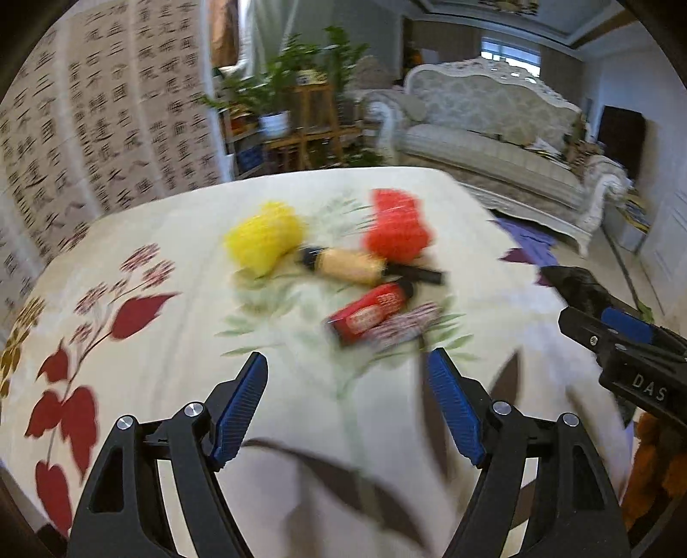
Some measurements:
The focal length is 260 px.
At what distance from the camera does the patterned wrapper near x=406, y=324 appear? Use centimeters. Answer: Approximately 17.0 centimeters.
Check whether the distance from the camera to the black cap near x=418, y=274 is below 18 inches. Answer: yes
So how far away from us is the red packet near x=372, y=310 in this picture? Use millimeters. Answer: Estimated at 168 millimeters.
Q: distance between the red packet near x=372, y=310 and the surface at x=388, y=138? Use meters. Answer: Roughly 1.725 meters in a straight line.
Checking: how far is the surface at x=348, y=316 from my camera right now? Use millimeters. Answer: The camera is 162 millimeters from the surface at x=348, y=316.
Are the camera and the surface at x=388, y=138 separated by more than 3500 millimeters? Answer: no
